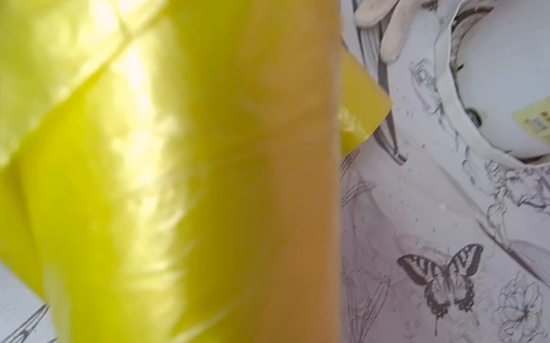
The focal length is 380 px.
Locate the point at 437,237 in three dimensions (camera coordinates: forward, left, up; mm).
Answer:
(350, -138, -55)

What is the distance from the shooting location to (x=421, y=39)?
1.285 feet

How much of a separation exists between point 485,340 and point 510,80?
0.203 m

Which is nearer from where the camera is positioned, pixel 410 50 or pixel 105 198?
pixel 105 198

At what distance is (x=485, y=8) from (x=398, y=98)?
128 millimetres

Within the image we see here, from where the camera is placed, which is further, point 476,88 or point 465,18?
point 465,18

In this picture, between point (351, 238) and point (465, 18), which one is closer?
point (351, 238)

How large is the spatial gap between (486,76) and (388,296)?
192 mm

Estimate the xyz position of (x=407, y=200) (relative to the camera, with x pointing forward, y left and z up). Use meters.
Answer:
(0.345, -0.110, -0.025)

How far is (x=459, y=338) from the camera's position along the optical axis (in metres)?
0.335

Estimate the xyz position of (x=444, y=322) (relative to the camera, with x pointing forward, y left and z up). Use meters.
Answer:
(0.333, -0.140, -0.120)

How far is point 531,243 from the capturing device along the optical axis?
391mm

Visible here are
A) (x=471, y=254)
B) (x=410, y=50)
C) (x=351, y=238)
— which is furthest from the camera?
(x=410, y=50)

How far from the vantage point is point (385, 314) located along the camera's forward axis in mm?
312

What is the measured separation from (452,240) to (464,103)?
0.383 ft

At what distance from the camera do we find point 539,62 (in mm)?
324

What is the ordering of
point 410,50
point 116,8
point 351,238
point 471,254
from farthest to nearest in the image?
point 410,50 > point 471,254 > point 351,238 > point 116,8

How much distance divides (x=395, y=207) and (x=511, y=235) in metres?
0.127

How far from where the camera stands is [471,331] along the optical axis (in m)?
0.341

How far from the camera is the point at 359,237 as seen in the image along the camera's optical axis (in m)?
0.318

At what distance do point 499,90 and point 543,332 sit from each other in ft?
0.684

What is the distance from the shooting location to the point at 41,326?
0.213 metres

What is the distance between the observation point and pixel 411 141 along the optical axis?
0.361m
